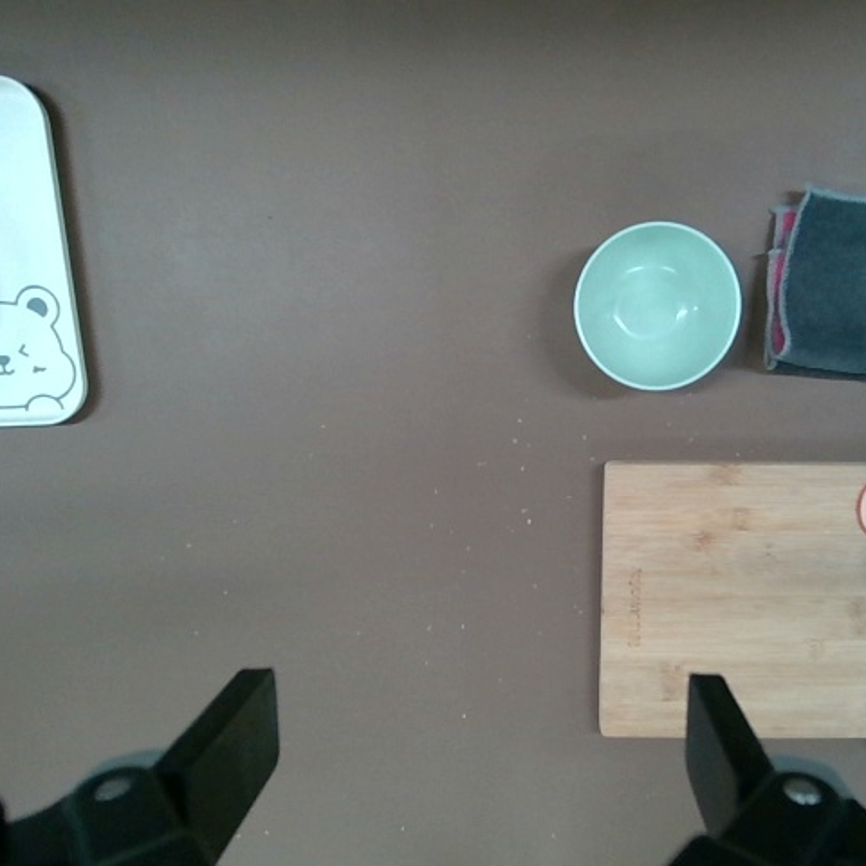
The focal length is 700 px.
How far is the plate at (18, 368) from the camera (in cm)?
54.6
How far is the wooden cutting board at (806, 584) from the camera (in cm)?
60.8
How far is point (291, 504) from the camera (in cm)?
58.5
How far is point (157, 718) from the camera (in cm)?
61.4
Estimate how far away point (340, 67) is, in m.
0.535
